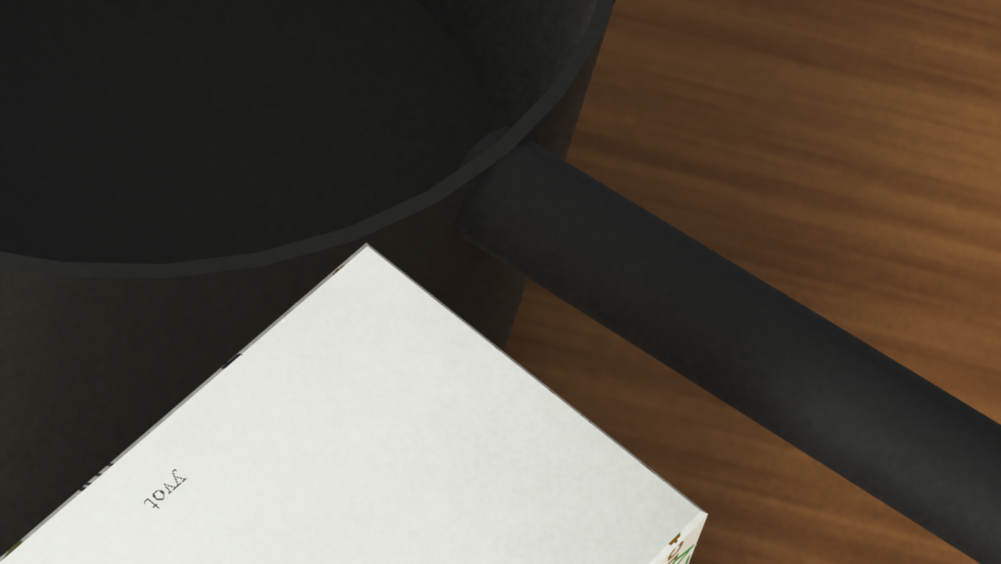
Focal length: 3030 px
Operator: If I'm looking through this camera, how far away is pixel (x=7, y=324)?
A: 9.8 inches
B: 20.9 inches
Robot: B
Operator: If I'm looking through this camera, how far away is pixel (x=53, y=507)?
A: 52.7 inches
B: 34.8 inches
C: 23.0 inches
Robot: C
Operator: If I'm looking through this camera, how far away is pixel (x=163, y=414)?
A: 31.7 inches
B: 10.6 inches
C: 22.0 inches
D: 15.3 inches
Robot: C
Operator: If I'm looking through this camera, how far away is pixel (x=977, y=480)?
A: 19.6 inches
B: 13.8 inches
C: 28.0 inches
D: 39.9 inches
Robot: A
